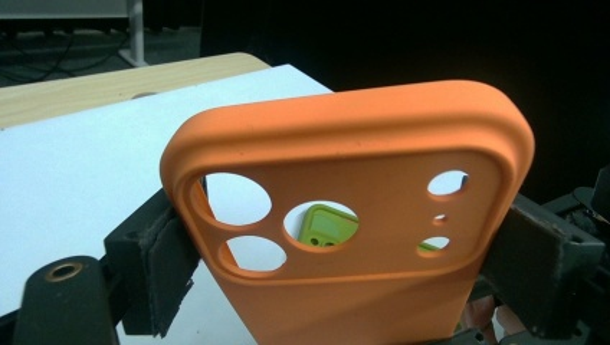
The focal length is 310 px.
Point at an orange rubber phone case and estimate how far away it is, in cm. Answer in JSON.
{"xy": [354, 147], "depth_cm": 5.8}
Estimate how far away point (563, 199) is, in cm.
14.8
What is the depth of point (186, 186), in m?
0.065
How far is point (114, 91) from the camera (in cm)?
37.6
